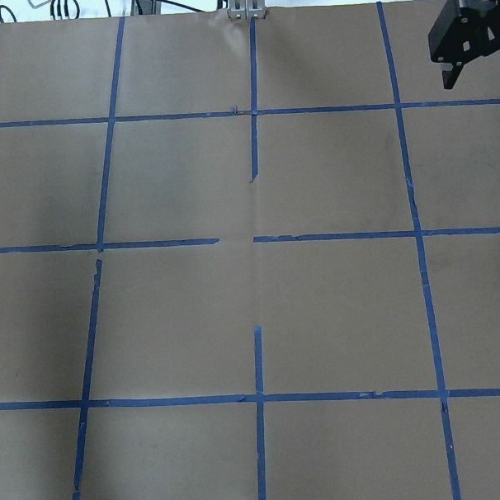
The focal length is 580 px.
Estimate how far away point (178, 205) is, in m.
0.91
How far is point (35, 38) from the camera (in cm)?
108.5
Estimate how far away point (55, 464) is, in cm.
76.4
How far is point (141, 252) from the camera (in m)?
0.88
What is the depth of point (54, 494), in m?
0.75
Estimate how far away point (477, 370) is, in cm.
78.3
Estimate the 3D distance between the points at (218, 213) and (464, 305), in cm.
39.1
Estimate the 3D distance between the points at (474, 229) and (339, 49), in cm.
40.8
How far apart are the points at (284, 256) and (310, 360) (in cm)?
16.2
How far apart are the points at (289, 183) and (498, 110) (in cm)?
37.2
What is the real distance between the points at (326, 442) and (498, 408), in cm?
23.3
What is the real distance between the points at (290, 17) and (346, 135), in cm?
27.7
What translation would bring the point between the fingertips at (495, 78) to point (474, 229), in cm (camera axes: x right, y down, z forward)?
10.6, 13.5, 31.4
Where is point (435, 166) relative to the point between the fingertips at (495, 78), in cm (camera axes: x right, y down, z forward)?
6.3, 3.2, 36.3
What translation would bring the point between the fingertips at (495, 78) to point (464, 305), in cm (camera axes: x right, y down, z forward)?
7.5, 24.5, 27.2
